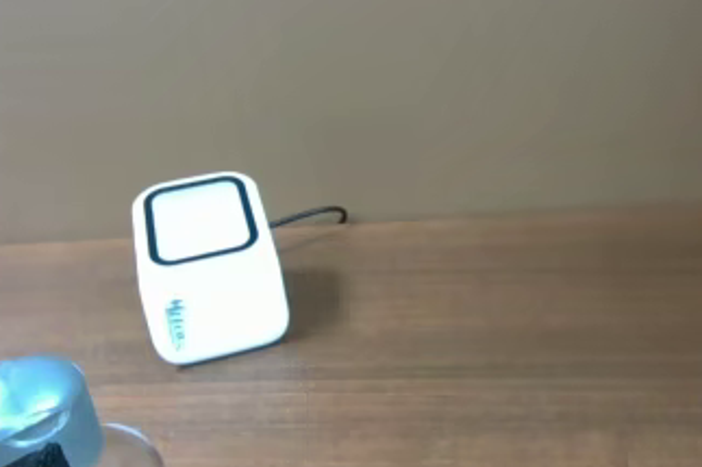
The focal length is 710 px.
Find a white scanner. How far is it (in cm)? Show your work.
Position in the image: (214, 298)
Edge pixels: (140, 280), (276, 253)
Size in pixels = sqrt((276 - 140)^2 + (280 - 253)^2) = 139 px
Physical size: about 8.7 cm
Distance = focal length * physical size / size in pixels = 710 * 8.7 / 139 = 44.4 cm
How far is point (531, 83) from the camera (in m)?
0.570
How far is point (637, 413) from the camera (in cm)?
38.0
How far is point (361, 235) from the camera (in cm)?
61.5
